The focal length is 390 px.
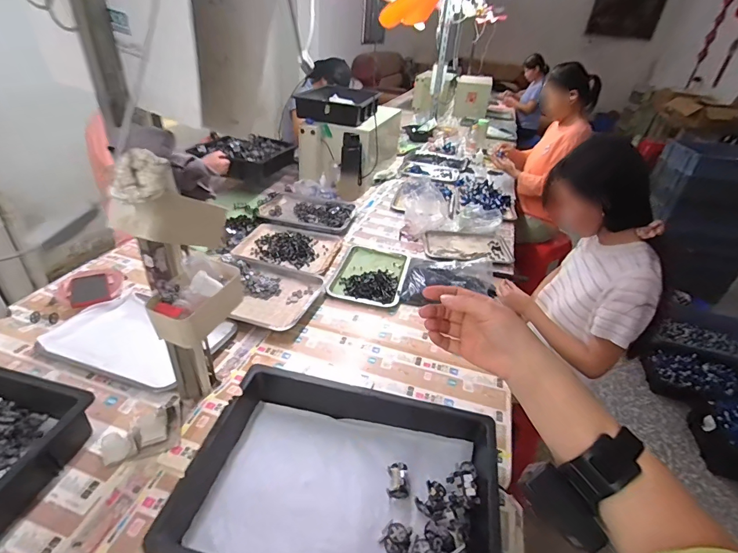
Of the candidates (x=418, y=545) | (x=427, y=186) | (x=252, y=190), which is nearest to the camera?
(x=418, y=545)

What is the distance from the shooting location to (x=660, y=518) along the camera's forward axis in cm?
29.8

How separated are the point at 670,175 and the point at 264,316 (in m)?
2.23

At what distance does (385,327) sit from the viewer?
1000 millimetres

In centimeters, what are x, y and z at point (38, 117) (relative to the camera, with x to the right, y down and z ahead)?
(-132.1, -63.7, 154.8)

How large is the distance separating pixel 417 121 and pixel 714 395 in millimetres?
2201

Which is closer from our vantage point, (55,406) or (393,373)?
(55,406)

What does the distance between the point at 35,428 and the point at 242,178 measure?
3.465ft

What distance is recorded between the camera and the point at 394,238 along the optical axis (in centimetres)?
139.2

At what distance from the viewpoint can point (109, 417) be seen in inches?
27.86

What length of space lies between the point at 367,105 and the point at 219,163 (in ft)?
2.17

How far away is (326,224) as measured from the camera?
1389 mm

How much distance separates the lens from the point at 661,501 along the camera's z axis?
0.30 meters

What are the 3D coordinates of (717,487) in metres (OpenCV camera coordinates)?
(1.222, 0.740, 1.359)

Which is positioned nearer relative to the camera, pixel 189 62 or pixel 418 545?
pixel 189 62

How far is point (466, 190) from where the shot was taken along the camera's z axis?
5.690 ft

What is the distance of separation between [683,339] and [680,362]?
0.850ft

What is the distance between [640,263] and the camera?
2.742ft

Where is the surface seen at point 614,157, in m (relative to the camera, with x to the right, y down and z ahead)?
(0.492, -0.238, 0.776)

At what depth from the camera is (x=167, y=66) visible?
16.99 inches

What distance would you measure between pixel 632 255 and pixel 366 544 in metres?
0.79

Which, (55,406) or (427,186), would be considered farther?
(427,186)

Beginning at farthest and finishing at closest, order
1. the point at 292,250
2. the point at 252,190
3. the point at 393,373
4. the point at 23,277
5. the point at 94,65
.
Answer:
the point at 23,277
the point at 252,190
the point at 292,250
the point at 393,373
the point at 94,65
